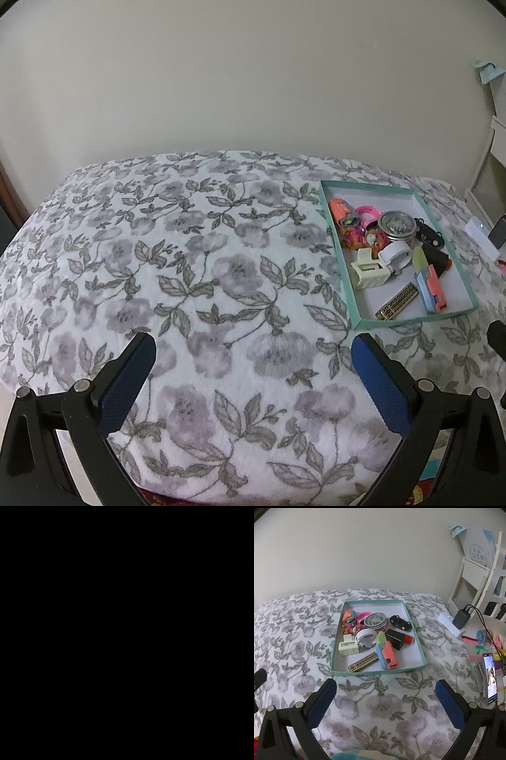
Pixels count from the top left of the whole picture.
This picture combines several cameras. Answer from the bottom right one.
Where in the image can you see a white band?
[365, 637]

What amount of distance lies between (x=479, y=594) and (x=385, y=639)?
435 mm

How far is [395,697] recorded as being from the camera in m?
0.242

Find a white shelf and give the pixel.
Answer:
[499, 585]

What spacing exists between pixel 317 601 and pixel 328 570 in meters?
0.186

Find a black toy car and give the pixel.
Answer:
[400, 622]

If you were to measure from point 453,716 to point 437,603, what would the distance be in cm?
57.2

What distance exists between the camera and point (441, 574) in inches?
20.33

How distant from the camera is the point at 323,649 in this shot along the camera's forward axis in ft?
1.064

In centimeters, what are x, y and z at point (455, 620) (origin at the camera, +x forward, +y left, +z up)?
(37.3, -27.3, 5.5)

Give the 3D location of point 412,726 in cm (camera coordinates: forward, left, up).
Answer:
(19.3, -7.0, -19.7)

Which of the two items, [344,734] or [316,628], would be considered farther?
[316,628]

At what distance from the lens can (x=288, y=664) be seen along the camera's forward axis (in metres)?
0.279

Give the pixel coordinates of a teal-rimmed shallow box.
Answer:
[336, 647]

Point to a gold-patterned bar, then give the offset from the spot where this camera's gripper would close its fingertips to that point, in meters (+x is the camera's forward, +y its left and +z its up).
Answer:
[363,662], offset (0.159, 0.046, -0.021)

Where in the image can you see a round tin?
[376, 621]

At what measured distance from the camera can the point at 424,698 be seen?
24.0 cm

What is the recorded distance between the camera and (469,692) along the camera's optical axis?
237 mm

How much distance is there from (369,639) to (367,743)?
0.852ft

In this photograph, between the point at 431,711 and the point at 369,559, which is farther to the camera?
the point at 369,559

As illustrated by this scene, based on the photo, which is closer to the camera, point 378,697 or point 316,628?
point 378,697

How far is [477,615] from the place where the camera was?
13.08 inches

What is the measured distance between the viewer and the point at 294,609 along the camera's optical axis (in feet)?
1.563
